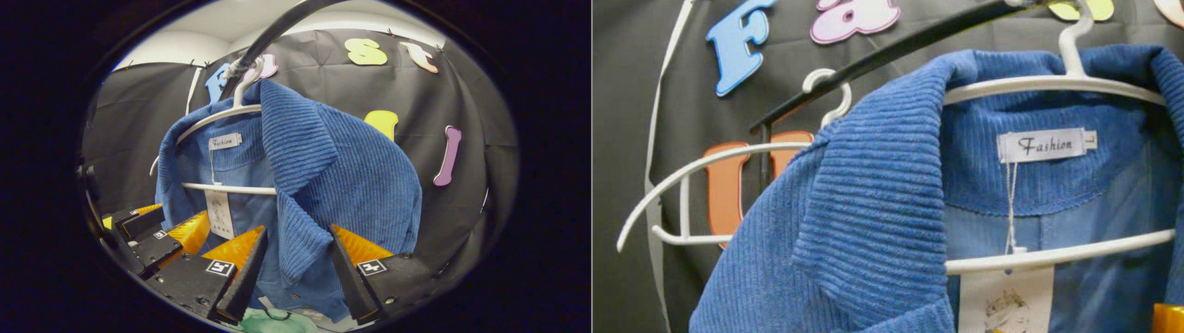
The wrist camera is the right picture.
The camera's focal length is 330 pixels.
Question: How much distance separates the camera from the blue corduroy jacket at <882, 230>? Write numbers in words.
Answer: ten centimetres

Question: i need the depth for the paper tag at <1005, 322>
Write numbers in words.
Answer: thirteen centimetres

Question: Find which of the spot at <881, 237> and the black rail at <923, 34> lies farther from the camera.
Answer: the black rail at <923, 34>

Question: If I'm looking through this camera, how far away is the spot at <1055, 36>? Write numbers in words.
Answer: fifty-six centimetres

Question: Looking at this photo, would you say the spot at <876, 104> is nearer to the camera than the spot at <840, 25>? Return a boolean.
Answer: true

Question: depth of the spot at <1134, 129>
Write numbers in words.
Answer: thirteen centimetres

